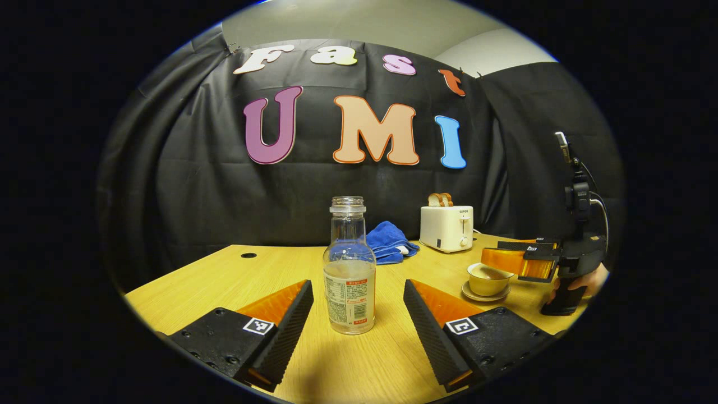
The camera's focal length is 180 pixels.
range to point <451, 256> (millimetres):
480
est. distance point <316, 241> to point <340, 256> (millimetres):
475
point <351, 107> depth value (millimetres):
597
point <340, 256> z-depth (millimetres):
175
direct distance point <332, 183>–point <245, 301> (millimetres):
489
range point <351, 107> to point <451, 256> (millimetres):
691
camera-to-point <245, 301> distance (millimetres):
226
